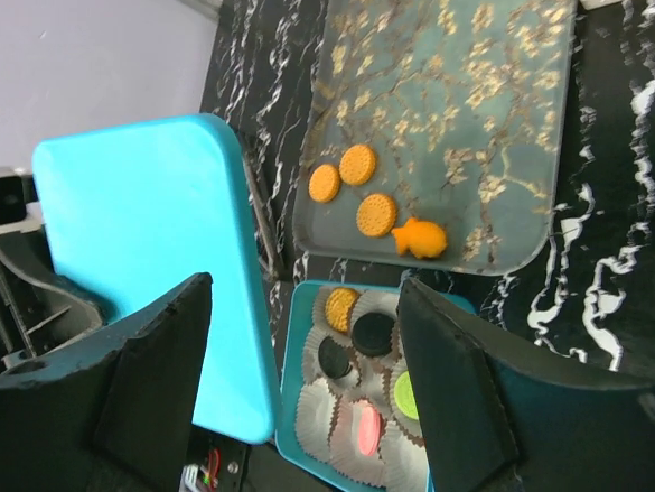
TCP approach offset of the orange cookie at pixel 376,212: 0.234 meters
gap fingertips the pink cookie at pixel 370,425: 0.322 meters
lateral correction for the orange cookie at pixel 376,212: Right
